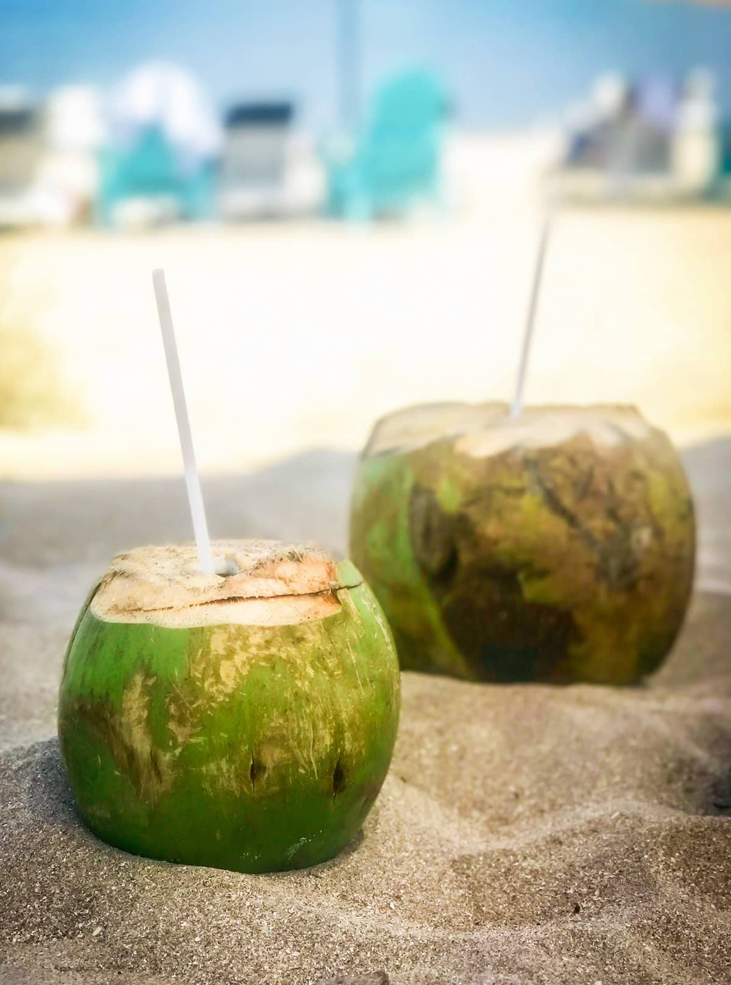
The green coconut at (525,540) is approximately 0.192 meters in width.
The range from the camera to the white straw at (183,426) is 0.737 meters.
The green coconut at (525,540) is at a depth of 0.912 meters.
